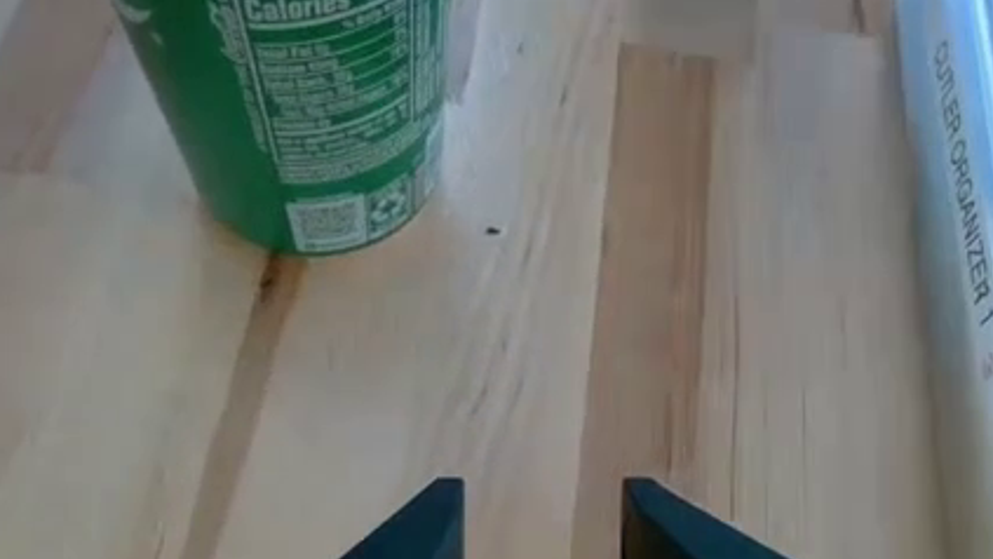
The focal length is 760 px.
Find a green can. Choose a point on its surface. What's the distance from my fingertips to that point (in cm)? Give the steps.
Where the fingertips would meet: pixel (550, 510), depth ≈ 10.9 cm
Green can: pixel (285, 43), depth ≈ 12.4 cm
Forward = object depth - fingertip depth = 12.4 - 10.9 = 1.5 cm
Right of the fingertips ≈ -4.2 cm
Down from the fingertips ≈ -7.4 cm
Straight-line distance = √(forward² + right² + down²) = √(1.5² + (-4.2)² + (-7.4)²) = 8.6 cm
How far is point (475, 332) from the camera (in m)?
0.195
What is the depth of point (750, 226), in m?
0.214
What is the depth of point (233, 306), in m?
0.192
